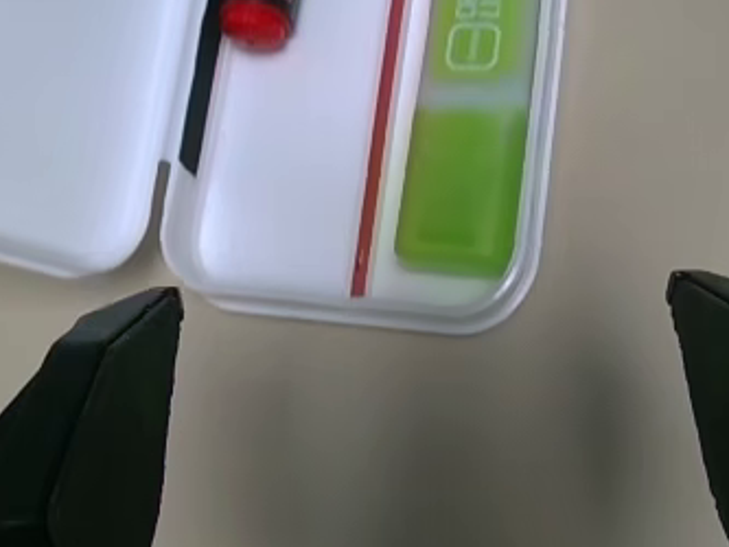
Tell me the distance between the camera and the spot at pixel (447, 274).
around 193 millimetres
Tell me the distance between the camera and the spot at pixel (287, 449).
around 193 millimetres
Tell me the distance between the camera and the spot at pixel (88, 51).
around 195 millimetres
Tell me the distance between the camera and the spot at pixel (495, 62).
around 201 millimetres
